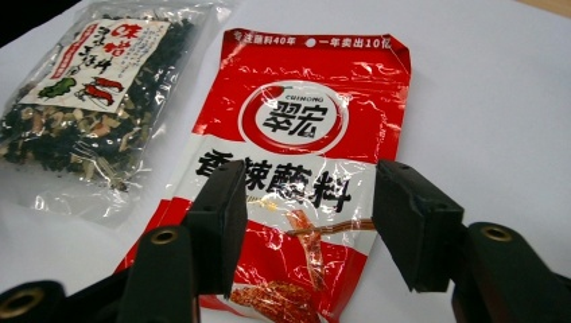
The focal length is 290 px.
Give me the depth of point (120, 77).
A. 258 mm
B. 537 mm
-> A
Give me the depth of the red pouch located at (303, 121).
A. 217 mm
B. 470 mm
-> A
Give me the depth of point (399, 193).
A. 27 mm
B. 147 mm
C. 47 mm
D. 83 mm
-> D
Give me the depth of point (46, 216).
A. 231 mm
B. 514 mm
C. 344 mm
D. 767 mm
-> A
Give me the depth of point (155, 136).
A. 239 mm
B. 60 mm
C. 120 mm
D. 477 mm
-> A
Give me the depth of point (201, 182).
A. 349 mm
B. 598 mm
C. 203 mm
D. 118 mm
-> C
Camera distance of point (264, 24)?
A. 139 mm
B. 291 mm
-> B
Taking depth into account, what's the distance between point (201, 182) and the red pouch located at (303, 121)?
A. 85 mm
B. 186 mm
-> A
